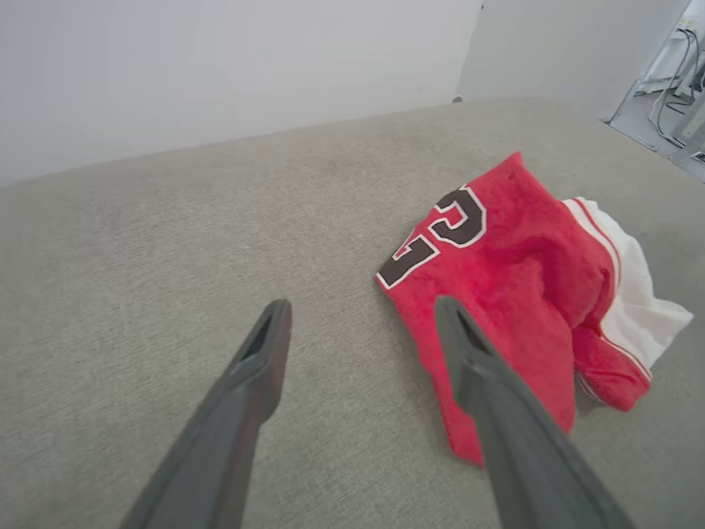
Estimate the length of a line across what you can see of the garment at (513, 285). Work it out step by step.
True size ≈ 15.0 cm
Opposite edges: (456, 189), (573, 384)
Size in the image = √((573 - 456)² + (384 - 189)²) = 227 px
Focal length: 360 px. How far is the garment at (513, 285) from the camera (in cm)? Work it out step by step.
Distance = focal length × true size / size in the image = 360 × 15.0 / 227 = 23.8 cm
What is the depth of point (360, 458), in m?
0.195
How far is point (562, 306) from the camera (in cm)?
23.4
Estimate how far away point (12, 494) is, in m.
0.159
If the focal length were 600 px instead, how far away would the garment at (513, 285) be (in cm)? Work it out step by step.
Distance = focal length × true size / size in the image = 600 × 15.0 / 227 = 39.6 cm
